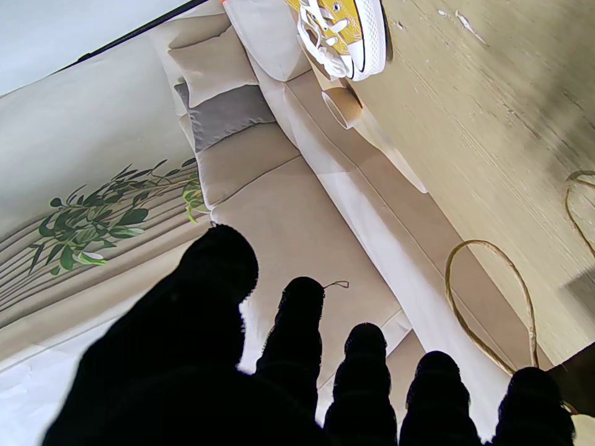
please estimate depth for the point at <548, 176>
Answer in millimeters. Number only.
229
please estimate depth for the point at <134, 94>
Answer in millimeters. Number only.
990
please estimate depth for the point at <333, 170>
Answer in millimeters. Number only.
617
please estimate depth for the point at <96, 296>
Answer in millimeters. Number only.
598
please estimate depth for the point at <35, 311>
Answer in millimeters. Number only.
615
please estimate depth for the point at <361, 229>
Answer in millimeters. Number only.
558
